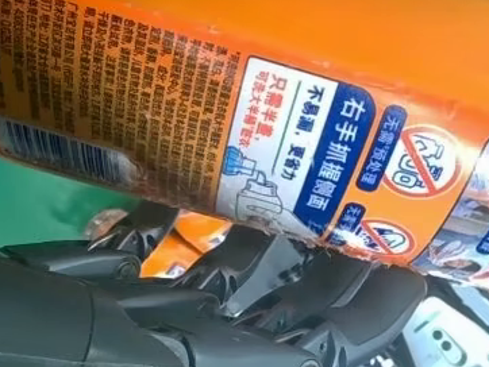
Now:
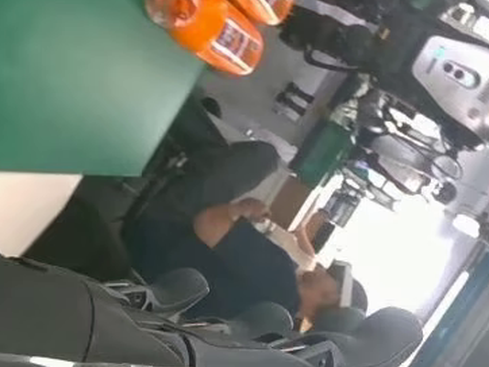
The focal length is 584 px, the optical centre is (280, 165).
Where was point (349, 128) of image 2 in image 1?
hidden
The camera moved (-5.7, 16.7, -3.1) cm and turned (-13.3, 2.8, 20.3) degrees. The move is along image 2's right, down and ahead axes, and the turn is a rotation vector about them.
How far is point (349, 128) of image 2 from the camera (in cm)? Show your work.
In image 1: hidden, so can't triangulate
Depth by eye ≈ 168.3 cm
